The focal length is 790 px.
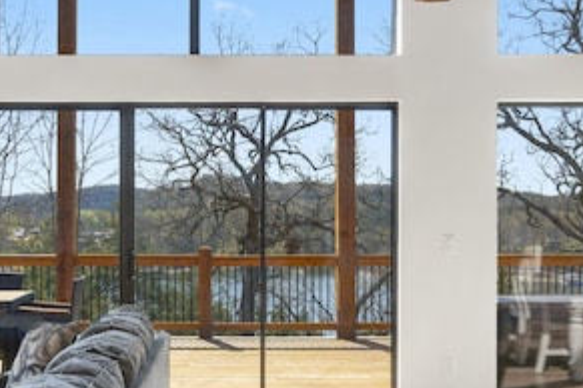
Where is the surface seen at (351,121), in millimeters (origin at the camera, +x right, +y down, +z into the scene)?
(383, -478, 5247)

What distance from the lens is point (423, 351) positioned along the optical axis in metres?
5.10

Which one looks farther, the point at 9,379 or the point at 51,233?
the point at 51,233

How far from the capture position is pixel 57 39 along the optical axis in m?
5.11

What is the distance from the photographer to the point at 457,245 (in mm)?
5131

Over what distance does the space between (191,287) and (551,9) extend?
2990mm

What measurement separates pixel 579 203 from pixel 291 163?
6.10 ft

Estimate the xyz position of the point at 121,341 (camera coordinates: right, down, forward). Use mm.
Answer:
(-606, 523, 2729)

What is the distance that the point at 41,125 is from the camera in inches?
198

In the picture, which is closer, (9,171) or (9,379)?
(9,379)

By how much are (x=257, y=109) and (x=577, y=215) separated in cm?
216

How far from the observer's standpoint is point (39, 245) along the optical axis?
5.01 m

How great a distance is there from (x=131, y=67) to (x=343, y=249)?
1821mm

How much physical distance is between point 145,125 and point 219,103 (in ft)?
1.68

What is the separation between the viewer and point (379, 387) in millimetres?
5220

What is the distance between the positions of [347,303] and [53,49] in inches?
101

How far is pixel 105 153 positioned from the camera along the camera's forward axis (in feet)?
16.7

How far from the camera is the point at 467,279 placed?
16.8ft

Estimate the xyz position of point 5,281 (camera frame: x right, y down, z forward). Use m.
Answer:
(-1.89, 0.57, 4.99)

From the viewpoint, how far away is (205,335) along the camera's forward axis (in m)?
5.11

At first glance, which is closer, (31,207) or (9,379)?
(9,379)
